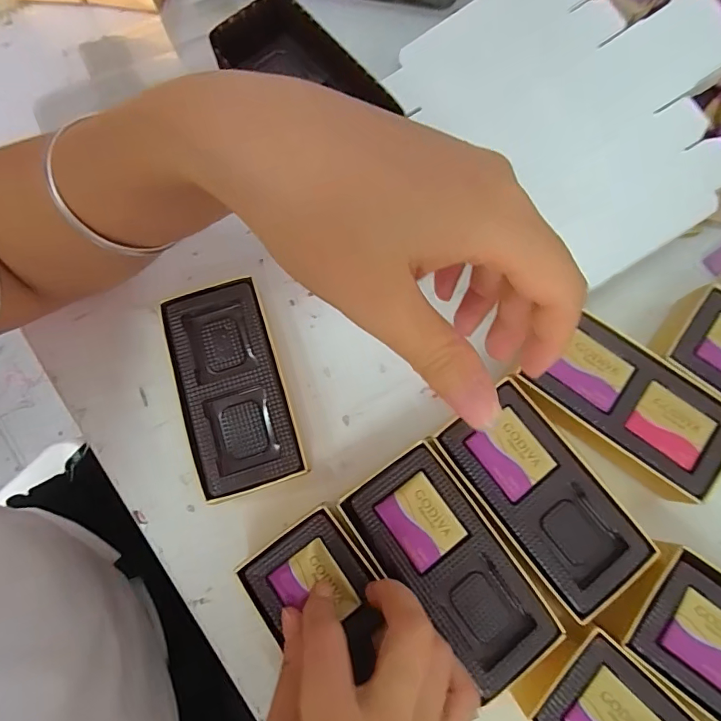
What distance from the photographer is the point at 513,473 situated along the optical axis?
0.233m

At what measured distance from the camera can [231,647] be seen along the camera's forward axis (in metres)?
0.240

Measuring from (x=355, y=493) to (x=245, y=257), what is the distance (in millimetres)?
166

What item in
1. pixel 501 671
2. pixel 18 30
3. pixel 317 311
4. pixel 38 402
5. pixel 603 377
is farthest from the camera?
pixel 38 402

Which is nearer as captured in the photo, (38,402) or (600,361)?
(600,361)

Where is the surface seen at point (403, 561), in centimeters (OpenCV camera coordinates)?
(2.1, 10.0, 22.0)

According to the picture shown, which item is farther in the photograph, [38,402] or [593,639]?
[38,402]

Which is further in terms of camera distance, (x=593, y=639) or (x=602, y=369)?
(x=602, y=369)

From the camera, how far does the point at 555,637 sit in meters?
0.214

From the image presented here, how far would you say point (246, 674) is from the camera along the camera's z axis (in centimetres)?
23.5

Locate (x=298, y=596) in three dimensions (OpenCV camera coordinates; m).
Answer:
(-0.031, 0.116, 0.218)

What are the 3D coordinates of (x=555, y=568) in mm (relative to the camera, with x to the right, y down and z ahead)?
(98, 105, 225)

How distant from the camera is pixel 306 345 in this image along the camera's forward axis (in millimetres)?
277

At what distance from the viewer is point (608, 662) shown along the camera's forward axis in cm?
21.3

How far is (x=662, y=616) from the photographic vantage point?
0.709ft

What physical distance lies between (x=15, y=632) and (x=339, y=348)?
0.205m

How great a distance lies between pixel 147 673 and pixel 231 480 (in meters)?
0.180

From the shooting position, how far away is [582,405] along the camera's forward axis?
0.240m

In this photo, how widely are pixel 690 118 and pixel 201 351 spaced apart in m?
0.323

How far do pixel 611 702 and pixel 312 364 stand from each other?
0.225 m

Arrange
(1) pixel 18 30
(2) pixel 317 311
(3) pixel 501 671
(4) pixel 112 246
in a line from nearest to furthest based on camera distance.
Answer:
(4) pixel 112 246
(3) pixel 501 671
(2) pixel 317 311
(1) pixel 18 30

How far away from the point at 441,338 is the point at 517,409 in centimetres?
12.7

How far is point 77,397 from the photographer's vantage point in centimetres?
26.9
